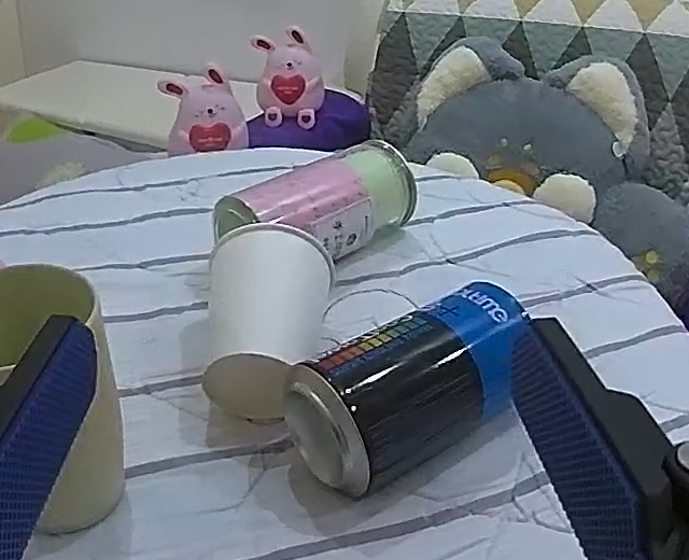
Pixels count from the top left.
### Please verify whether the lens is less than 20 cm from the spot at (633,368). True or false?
false

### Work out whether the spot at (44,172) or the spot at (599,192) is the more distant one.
the spot at (44,172)

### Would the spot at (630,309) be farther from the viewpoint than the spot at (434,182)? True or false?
false

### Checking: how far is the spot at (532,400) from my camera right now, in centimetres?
11.1 cm

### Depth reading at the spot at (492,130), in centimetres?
94.3 cm

